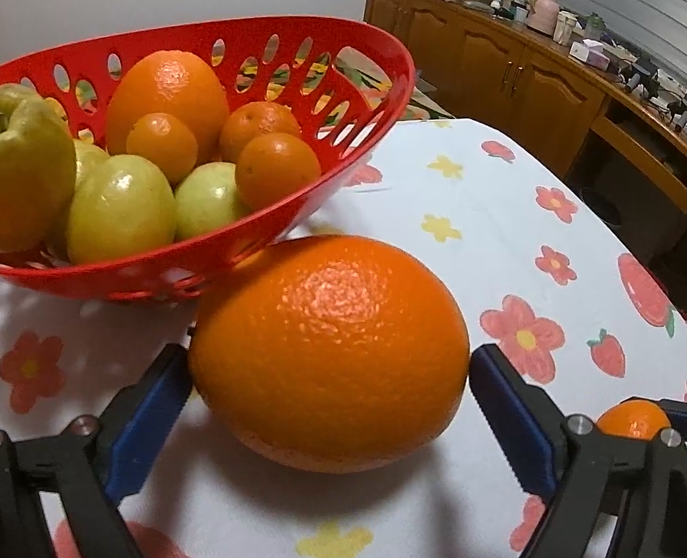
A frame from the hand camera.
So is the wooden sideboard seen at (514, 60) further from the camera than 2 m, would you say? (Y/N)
N

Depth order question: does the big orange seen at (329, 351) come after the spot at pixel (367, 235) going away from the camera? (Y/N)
N

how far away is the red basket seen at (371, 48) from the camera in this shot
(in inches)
About 6.5 in.

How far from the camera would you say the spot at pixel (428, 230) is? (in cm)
Somewhere near 22.8 cm.

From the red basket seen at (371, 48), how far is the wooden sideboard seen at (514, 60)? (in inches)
Looks like 55.4 in.

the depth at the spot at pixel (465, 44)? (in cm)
That's 132.9 cm.

